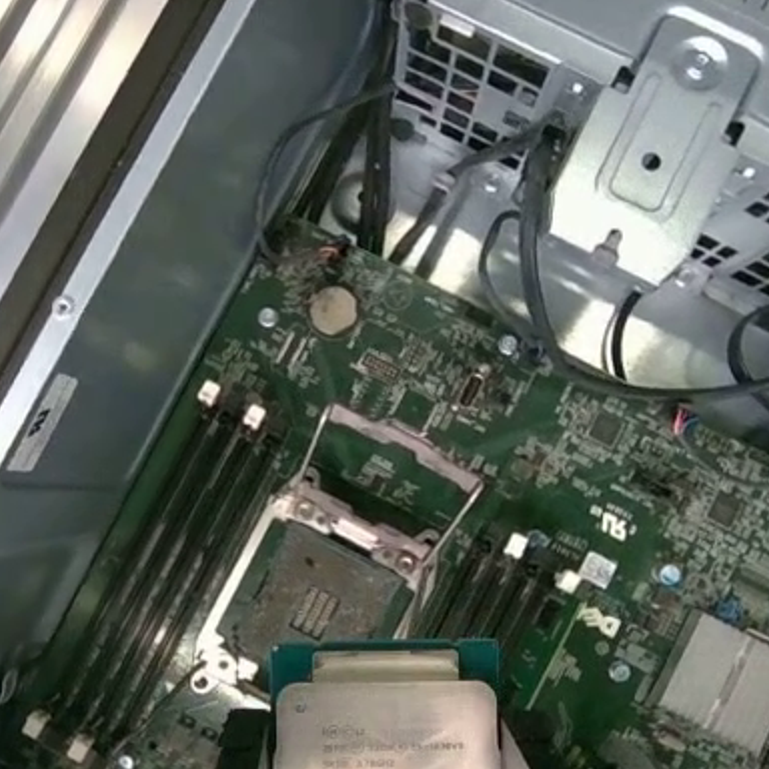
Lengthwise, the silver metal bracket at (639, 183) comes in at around 0.081m.
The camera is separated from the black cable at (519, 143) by 0.311m.
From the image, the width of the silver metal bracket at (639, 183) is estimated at 0.047m.
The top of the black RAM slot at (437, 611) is 0.024m above the table.
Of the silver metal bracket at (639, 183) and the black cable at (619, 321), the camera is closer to the silver metal bracket.
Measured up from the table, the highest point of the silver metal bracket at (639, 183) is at 0.097m.
